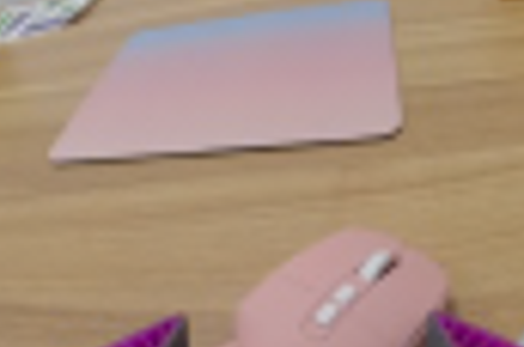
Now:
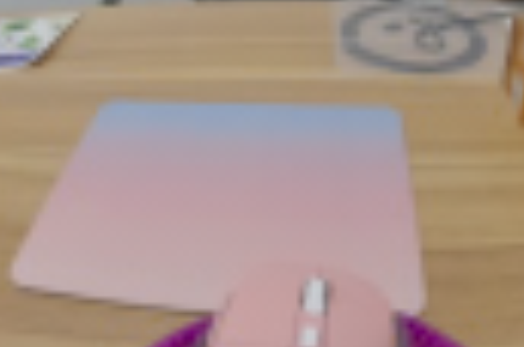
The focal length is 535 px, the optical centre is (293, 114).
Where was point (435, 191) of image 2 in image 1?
[416, 50]
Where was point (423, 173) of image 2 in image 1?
[406, 39]
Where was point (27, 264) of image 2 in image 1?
[62, 147]
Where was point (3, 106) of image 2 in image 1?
[45, 54]
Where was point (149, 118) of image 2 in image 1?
[169, 37]
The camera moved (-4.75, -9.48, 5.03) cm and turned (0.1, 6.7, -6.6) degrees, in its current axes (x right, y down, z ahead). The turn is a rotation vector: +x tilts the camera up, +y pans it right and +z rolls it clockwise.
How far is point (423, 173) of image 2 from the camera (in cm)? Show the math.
Same point in image 1: (406, 39)
Lens distortion: small
Corrected for the turn = (406, 39) rotated by (-0.1, -6.7, 6.6) degrees = (350, 51)
Disparity in y = 51 - 173 = -122 px
Pixels from centre = 51 - 114 = -63 px
Depth = (focal length · move down - pixels from centre · move ahead) / disparity = (535 · (-9.48) - (-63) · 5.03) / (-122) = (-5071.8 - (-316.89)) / (-122) = -4754.91 / (-122) = 39.0 cm
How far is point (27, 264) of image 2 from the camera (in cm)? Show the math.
Same point in image 1: (62, 147)
Lens distortion: too large to triangulate
Depth by eye ≈ 30.7 cm
